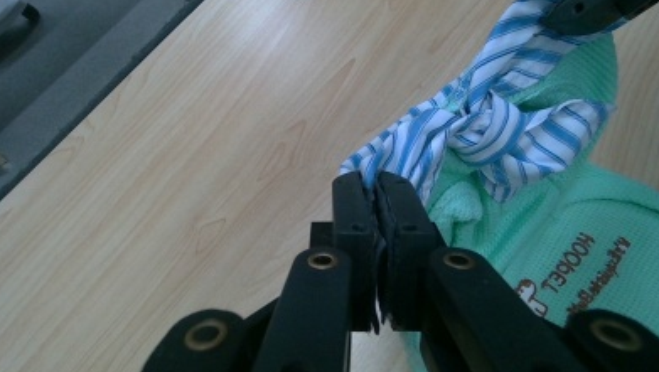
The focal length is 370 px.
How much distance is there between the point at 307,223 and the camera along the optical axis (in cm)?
25.7

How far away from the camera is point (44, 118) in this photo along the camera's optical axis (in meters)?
1.069

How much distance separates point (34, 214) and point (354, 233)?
0.331m

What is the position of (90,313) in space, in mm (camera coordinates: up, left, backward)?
(-90, 168, -255)

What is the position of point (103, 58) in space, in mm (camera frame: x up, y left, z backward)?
(401, 707, -1126)

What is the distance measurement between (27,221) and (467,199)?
0.340m

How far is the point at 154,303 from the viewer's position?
25.1 cm

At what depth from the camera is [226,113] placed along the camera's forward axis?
306 mm

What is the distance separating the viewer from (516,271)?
20.5cm

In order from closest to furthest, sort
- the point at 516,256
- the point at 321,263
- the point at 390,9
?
the point at 321,263 < the point at 516,256 < the point at 390,9

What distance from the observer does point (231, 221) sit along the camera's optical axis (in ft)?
0.873

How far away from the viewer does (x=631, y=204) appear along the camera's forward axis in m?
0.216

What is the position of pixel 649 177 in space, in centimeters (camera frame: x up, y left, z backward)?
(0.5, -20.4, -23.1)

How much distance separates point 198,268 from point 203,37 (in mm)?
222

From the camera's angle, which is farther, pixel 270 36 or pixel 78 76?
pixel 78 76

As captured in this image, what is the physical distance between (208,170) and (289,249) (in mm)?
95

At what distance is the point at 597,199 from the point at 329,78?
20.7cm

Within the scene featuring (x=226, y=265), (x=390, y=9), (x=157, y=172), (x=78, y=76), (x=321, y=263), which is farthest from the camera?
(x=78, y=76)

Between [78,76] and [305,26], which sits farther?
[78,76]

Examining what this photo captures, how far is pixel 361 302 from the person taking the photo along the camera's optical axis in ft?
0.256

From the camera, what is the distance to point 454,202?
128mm

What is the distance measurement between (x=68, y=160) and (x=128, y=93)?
3.10 inches
